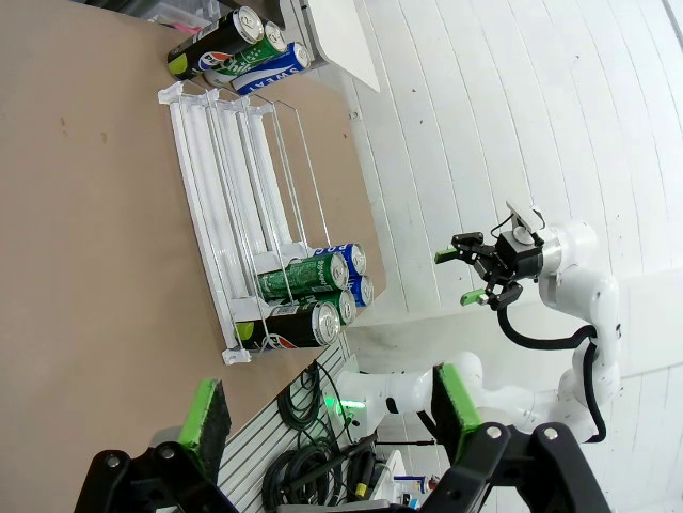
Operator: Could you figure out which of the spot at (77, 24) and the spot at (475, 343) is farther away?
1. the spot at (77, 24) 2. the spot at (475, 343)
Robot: 2
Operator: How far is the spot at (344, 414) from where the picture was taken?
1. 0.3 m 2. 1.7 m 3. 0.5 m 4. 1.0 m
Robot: 4
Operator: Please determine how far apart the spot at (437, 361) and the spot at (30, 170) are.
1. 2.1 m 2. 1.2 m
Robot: 1
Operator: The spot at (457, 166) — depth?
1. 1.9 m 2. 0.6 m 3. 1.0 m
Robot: 1
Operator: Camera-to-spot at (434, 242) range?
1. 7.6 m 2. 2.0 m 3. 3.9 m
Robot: 2
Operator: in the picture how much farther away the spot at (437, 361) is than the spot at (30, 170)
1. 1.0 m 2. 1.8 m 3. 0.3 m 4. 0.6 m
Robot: 2
